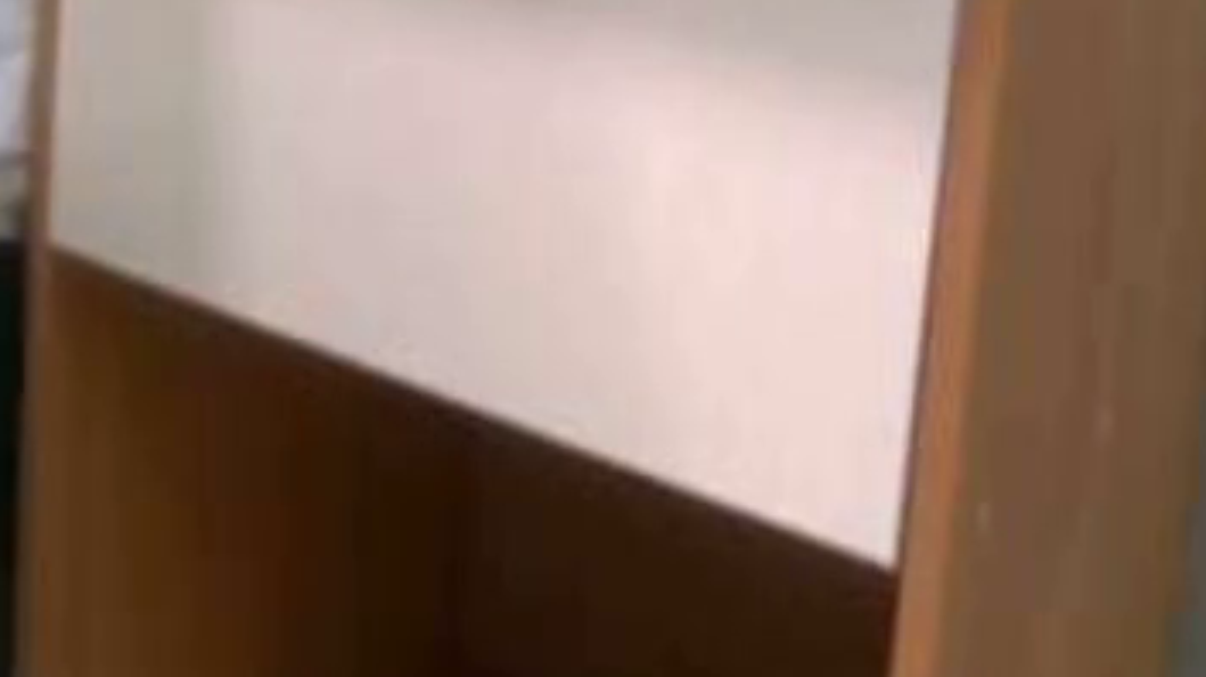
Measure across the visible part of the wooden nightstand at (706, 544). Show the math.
True size ~ 50.3 cm
Edges: (29, 472), (1177, 595)
Apparent size = sqrt((1177 - 29)**2 + (595 - 472)**2) = 1155 px
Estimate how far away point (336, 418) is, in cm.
88.5
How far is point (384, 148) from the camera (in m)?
0.59
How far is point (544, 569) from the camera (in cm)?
98.3
